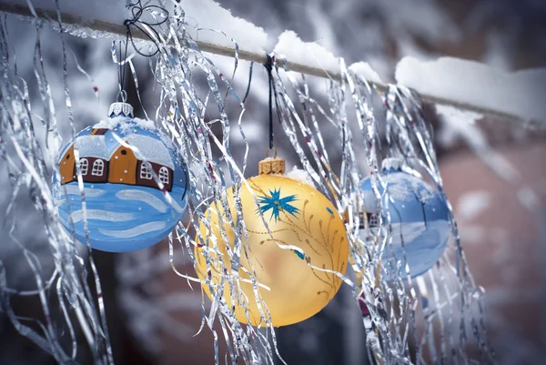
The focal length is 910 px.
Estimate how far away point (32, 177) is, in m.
0.466
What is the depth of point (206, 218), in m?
0.520
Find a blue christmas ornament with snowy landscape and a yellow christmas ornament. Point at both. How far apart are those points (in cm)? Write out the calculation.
Blue christmas ornament with snowy landscape: at (122, 183), depth ~ 46.9 cm
Yellow christmas ornament: at (278, 248), depth ~ 50.3 cm
Gap across the image ~ 8.8 cm
Depth gap = 50.3 - 46.9 = 3.4 cm
Distance = sqrt(gap across the image**2 + depth gap**2) = sqrt(8.8**2 + 3.4**2) = 9.4 cm
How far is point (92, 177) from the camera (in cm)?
46.8
